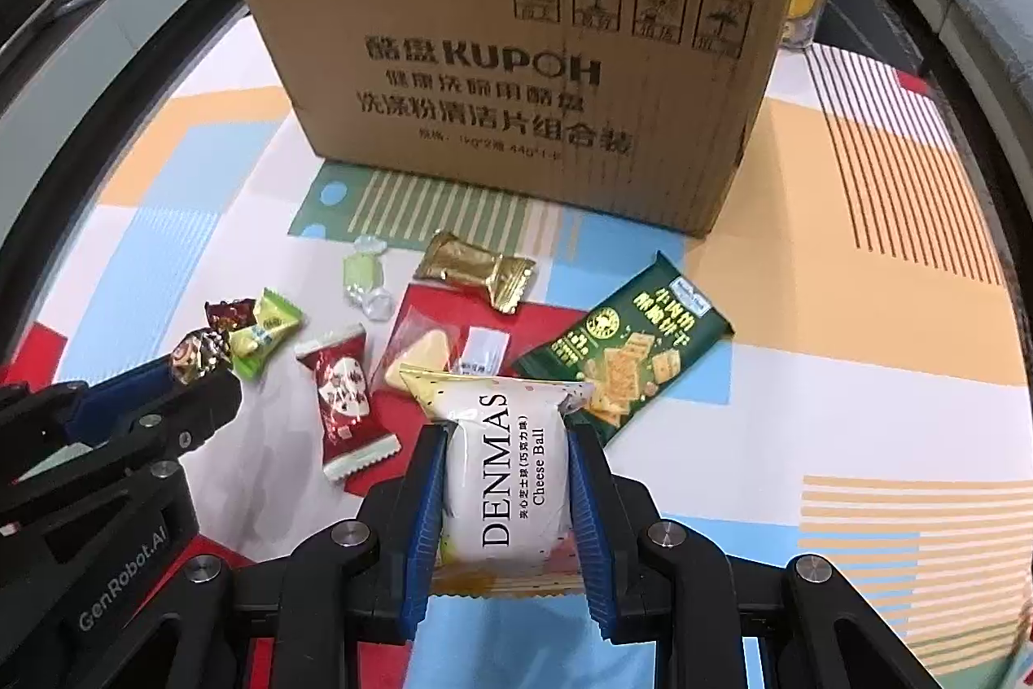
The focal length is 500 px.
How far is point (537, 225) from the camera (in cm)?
25.5
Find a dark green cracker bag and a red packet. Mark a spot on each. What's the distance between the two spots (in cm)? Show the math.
Dark green cracker bag: at (624, 350), depth ≈ 20.9 cm
Red packet: at (344, 394), depth ≈ 20.2 cm
Offset in the image plane ≈ 12.0 cm
Depth offset = 20.9 − 20.2 = 0.7 cm
Total distance = √(offset in the image plane² + depth offset²) = √(12.0² + 0.7²) = 12.0 cm
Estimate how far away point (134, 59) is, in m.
0.944
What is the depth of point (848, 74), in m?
0.303
